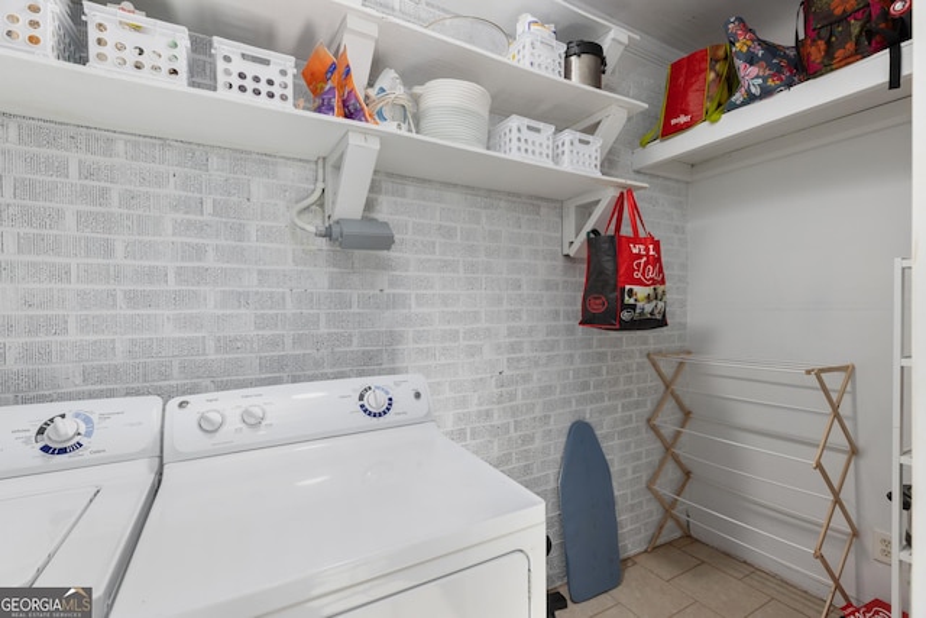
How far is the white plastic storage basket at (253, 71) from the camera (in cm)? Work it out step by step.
Endpoints: (214, 64), (294, 82)
True size ≈ 22.1 cm
Apparent size = sqrt((294 - 214)^2 + (82 - 64)^2) = 82 px
Focal length ≈ 440 px
Distance from the camera = focal length * true size / apparent size = 440 * 22.1 / 82 = 118.6 cm
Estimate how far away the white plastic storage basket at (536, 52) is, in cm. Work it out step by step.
Endpoints: (509, 48), (564, 65)
True size ≈ 21.8 cm
Apparent size = sqrt((564 - 509)^2 + (65 - 48)^2) = 58 px
Distance from the camera = focal length * true size / apparent size = 440 * 21.8 / 58 = 165.4 cm
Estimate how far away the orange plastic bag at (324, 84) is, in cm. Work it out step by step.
Endpoints: (320, 43), (326, 115)
True size ≈ 20.6 cm
Apparent size = sqrt((326 - 320)^2 + (115 - 43)^2) = 72 px
Distance from the camera = focal length * true size / apparent size = 440 * 20.6 / 72 = 125.9 cm
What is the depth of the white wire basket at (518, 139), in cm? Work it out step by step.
Endpoints: (491, 131), (553, 143)
True size ≈ 24.2 cm
Apparent size = sqrt((553 - 491)^2 + (143 - 131)^2) = 63 px
Distance from the camera = focal length * true size / apparent size = 440 * 24.2 / 63 = 169.0 cm
